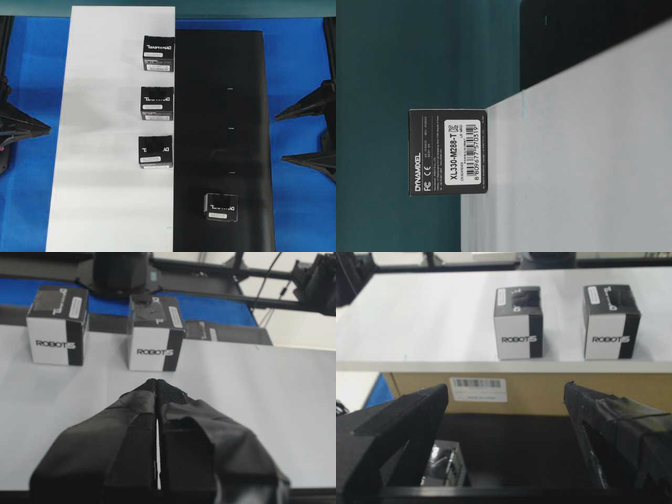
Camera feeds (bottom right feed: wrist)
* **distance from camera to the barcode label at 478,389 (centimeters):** 42.6
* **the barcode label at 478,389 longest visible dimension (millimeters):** 71
